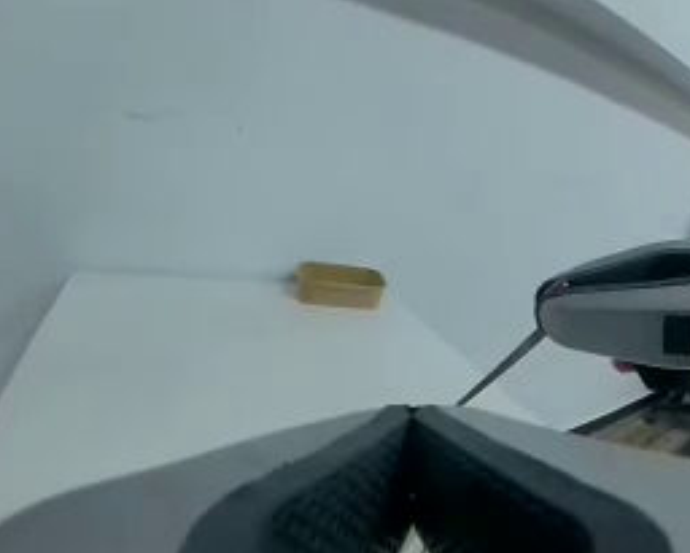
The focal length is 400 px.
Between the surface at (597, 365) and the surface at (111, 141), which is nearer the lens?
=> surface at (111, 141)
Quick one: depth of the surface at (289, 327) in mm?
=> 668
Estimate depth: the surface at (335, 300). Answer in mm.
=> 766
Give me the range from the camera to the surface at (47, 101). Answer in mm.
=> 589
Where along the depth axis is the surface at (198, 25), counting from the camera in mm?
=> 623
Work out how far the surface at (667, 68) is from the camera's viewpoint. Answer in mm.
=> 945
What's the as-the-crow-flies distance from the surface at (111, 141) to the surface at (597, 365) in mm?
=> 1742
